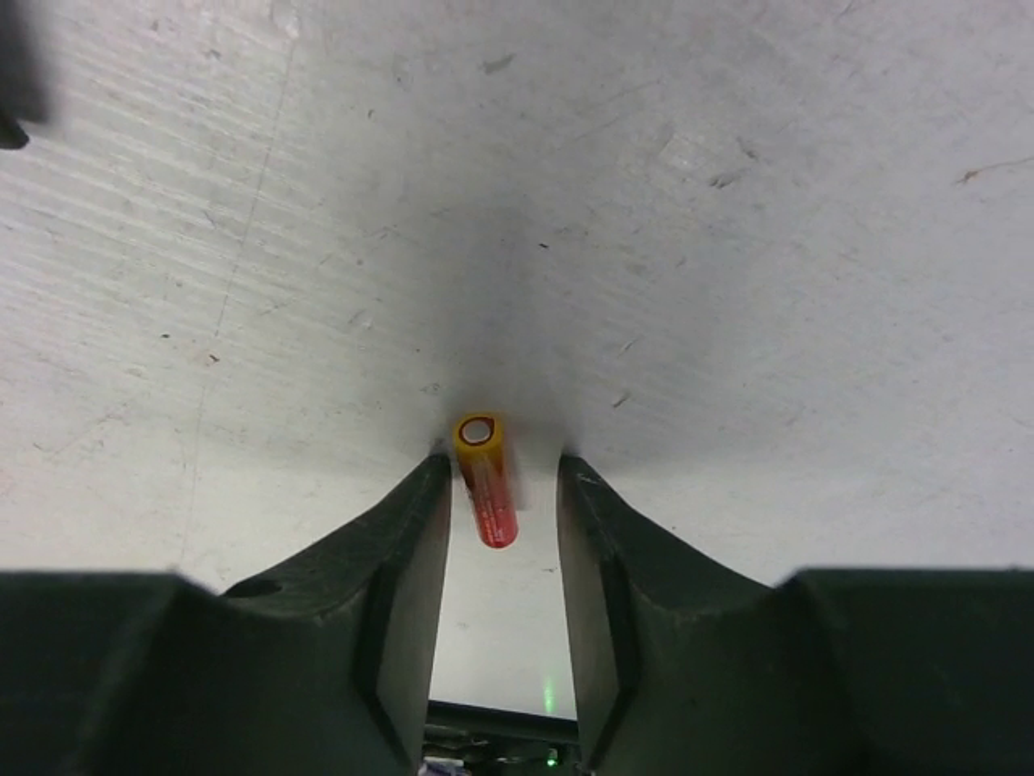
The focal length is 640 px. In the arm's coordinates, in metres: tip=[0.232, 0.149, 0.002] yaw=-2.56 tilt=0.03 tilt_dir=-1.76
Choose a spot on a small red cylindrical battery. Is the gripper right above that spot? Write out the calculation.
Small red cylindrical battery: pixel (479, 432)
Spot straight below the gripper: (501, 465)
Offset right in the image ≈ -0.005 m
Offset up in the image ≈ 0.016 m
Image right, in the arm's axes = (cos(yaw), sin(yaw)) = (cos(-2.56), sin(-2.56)) = (-0.836, -0.549)
Image up, in the arm's axes = (-sin(yaw), cos(yaw)) = (0.549, -0.836)
Move = offset right · image right + offset up · image up = -0.005 · (-0.836, -0.549) + 0.016 · (0.549, -0.836) = (0.013, -0.011) m
New position = tip + move = (0.232, 0.149) + (0.013, -0.011) = (0.245, 0.138) m
Distance to move = √(0.013² + (-0.011)²) = 0.017 m
Lined up (within 0.02 m)? 0.017 < 0.02, so yes
